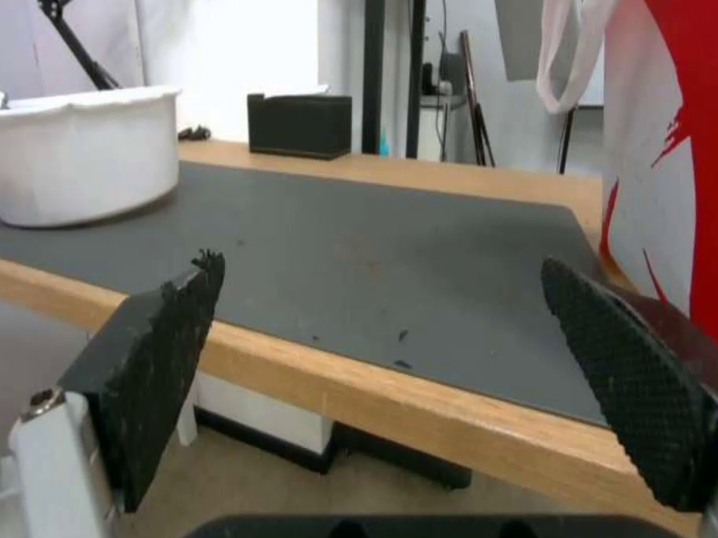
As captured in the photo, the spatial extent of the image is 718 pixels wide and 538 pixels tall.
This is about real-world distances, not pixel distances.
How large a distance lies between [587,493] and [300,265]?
0.255m

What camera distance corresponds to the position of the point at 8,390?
105.9 cm

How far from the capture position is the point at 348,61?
3.430 ft

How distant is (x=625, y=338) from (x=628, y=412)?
1.3 centimetres

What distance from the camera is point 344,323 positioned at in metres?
0.282

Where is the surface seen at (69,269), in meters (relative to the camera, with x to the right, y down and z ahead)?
(-0.274, 0.001, 0.356)

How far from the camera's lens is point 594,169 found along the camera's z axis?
9.057 ft

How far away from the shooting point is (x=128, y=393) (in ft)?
0.255

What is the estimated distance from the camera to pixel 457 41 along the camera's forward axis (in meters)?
2.957

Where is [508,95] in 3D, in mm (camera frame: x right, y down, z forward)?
(1137, -994, 2925)

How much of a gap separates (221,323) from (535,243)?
0.331m

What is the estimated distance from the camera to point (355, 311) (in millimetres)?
295

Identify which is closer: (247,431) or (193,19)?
(193,19)

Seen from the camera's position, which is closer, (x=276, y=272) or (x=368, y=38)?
(x=276, y=272)

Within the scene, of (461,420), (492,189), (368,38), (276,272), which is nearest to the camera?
(461,420)

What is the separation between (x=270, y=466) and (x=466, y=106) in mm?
2474

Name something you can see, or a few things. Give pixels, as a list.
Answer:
- bag [666,141]

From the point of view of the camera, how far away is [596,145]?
2.715 m
